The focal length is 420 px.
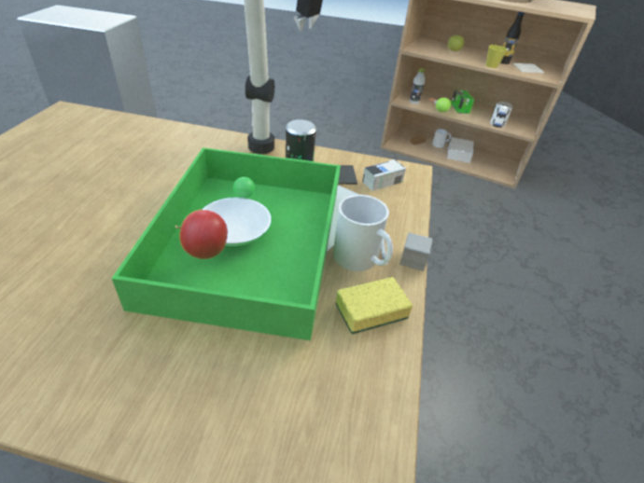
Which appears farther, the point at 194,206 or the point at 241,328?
the point at 194,206

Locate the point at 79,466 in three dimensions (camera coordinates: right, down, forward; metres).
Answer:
(-0.286, 0.266, 0.475)

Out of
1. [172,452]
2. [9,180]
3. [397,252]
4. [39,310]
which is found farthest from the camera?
[9,180]

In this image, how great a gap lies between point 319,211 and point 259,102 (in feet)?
1.01

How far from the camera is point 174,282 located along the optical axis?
0.70 meters

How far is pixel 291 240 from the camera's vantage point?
804mm

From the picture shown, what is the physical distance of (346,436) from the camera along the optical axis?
530mm

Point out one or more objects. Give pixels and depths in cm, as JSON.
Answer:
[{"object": "bowl", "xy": [242, 219], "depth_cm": 83.2}, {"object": "ball", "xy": [244, 187], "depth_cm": 81.9}, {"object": "mug", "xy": [358, 237], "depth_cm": 70.9}, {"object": "can", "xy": [301, 140], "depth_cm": 89.4}]

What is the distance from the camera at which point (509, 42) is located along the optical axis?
6.719 feet

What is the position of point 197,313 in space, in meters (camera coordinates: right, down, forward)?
(-0.190, 0.110, 0.627)

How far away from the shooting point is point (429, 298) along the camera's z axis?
5.375 feet

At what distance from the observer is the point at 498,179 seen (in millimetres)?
2329

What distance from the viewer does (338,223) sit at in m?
0.73

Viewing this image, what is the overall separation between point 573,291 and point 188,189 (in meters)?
1.61

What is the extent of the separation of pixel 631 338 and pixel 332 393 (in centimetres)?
151.3

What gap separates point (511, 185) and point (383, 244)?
176.8 centimetres

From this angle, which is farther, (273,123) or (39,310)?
(273,123)

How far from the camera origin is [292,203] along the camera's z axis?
893 millimetres
